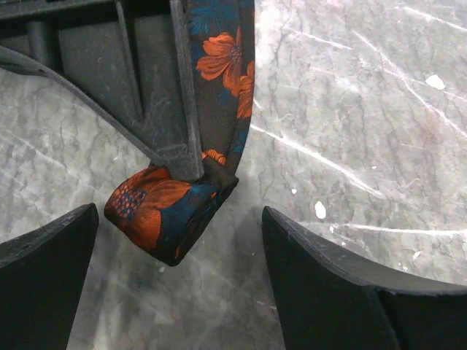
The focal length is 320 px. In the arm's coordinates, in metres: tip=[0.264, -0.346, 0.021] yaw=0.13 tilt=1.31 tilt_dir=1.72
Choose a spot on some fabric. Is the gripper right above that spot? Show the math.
Fabric: at (161, 208)
Going straight down, the gripper lands at: (178, 213)
Gap right in the image ~ -0.006 m
Gap up in the image ~ -0.004 m
Image right, in the arm's axes = (cos(yaw), sin(yaw)) = (cos(0.13), sin(0.13)) = (0.992, 0.130)
Image up, in the arm's axes = (-sin(yaw), cos(yaw)) = (-0.130, 0.992)
Move = gap right * image right + gap up * image up = -0.006 * (0.992, 0.130) + (-0.004) * (-0.130, 0.992) = (-0.005, -0.005) m
Goal = tip + move = (0.264, -0.346) + (-0.005, -0.005) = (0.259, -0.351) m
Distance to move = sqrt((-0.005)**2 + (-0.005)**2) = 0.007 m
Lined up (within 0.02 m)? 0.007 < 0.02, so yes
